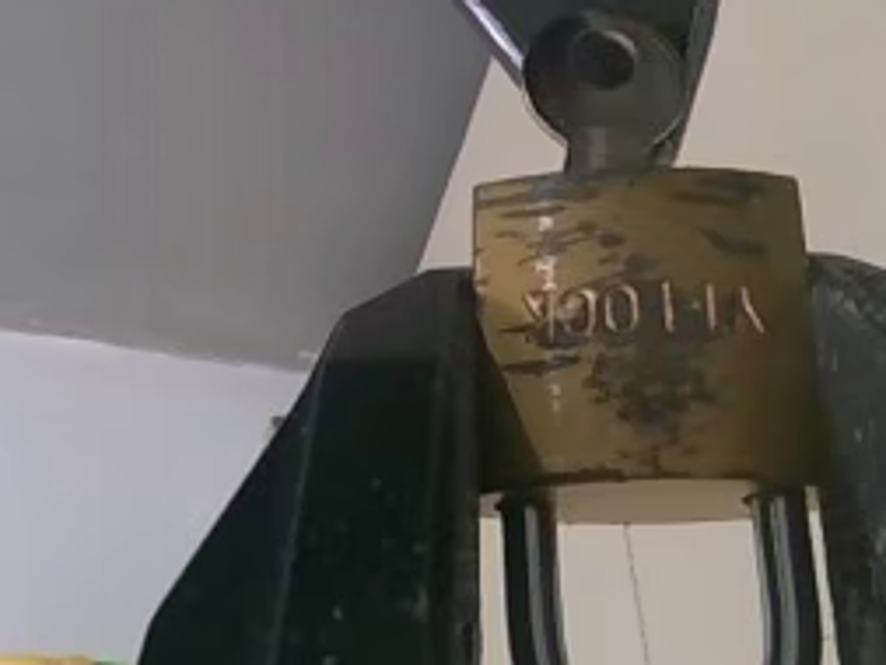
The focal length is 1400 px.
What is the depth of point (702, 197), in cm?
9.5
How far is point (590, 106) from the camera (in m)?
0.101
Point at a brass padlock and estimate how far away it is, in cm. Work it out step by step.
Location: (642, 295)
Endpoints: (488, 349), (810, 340)
Span in the image = √((810 - 488)² + (349 - 340)²) = 322 px
Actual span ≈ 2.1 cm
Depth = focal length · actual span / span in the image = 1400 · 2.1 / 322 = 9.1 cm
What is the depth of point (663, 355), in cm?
8.9
